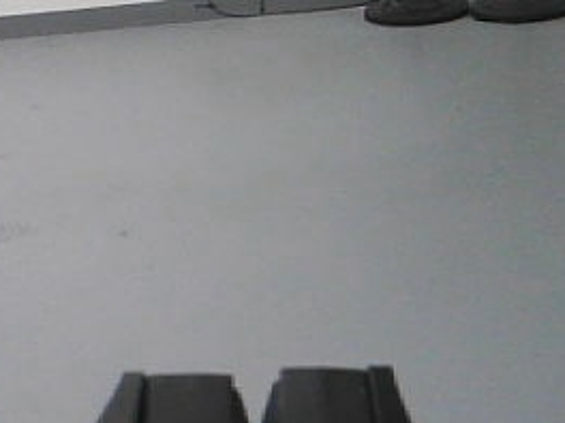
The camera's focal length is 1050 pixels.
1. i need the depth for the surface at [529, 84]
3.10 metres
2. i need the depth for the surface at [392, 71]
3.34 metres
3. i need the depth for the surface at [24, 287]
2.18 metres
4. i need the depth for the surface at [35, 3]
4.20 metres
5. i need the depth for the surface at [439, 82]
3.20 metres
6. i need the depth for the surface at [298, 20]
4.08 metres
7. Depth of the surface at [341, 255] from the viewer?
2.20 metres
